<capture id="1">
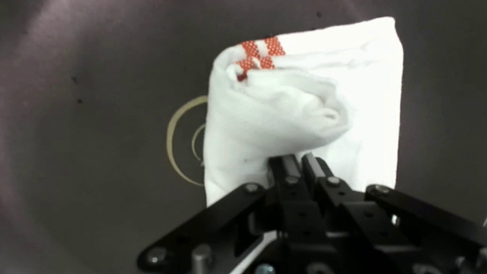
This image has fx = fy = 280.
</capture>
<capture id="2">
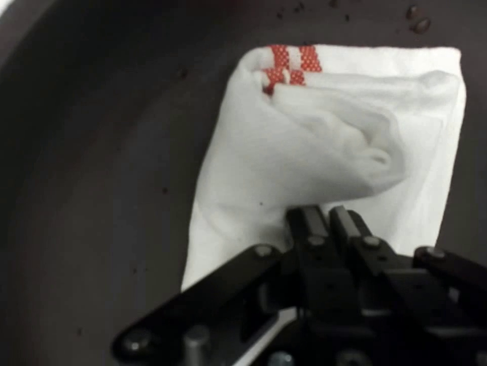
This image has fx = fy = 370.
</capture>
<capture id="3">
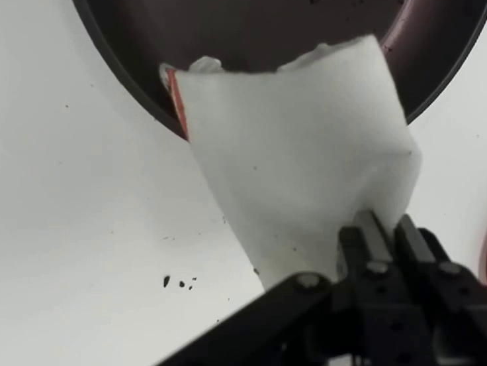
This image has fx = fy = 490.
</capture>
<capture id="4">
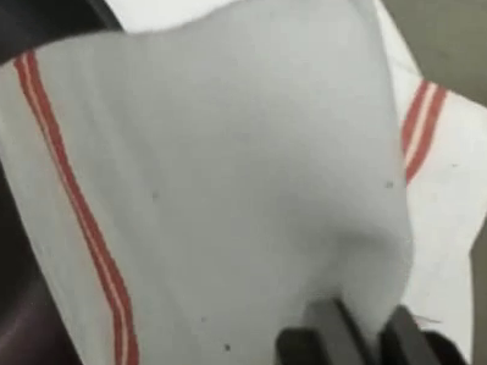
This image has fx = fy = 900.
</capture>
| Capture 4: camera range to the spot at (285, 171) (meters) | 0.173 |
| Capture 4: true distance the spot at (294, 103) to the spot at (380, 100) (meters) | 0.018 |
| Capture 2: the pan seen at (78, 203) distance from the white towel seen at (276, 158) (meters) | 0.091 |
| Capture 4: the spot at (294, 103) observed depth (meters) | 0.173 |
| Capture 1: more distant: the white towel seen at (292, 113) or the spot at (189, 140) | spot at (189, 140) |
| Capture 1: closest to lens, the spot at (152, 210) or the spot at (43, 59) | spot at (43, 59) |
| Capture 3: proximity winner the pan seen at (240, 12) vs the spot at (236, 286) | pan seen at (240, 12) |
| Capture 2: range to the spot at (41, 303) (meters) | 0.172 |
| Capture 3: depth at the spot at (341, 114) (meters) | 0.158 |
